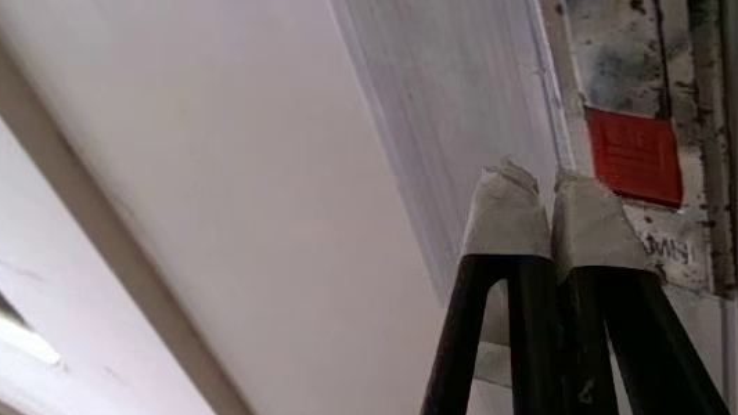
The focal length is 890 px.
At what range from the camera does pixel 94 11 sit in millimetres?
642

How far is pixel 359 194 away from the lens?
0.600 m

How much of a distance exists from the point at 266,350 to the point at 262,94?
396mm

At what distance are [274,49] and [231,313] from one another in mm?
421

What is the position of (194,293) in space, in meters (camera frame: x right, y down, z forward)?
(-0.175, 0.088, 0.927)

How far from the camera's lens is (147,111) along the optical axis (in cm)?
70.0

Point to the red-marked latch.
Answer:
(636, 155)

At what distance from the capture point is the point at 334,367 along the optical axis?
0.836 metres

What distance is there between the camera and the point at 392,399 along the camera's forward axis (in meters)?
0.810

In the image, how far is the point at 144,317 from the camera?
0.969m

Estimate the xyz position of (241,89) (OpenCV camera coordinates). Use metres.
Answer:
(-0.082, -0.077, 0.597)

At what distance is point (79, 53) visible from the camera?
0.698 meters

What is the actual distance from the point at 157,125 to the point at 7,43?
16.0cm

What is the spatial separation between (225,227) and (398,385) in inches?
7.93

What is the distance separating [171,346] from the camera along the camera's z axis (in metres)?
1.003
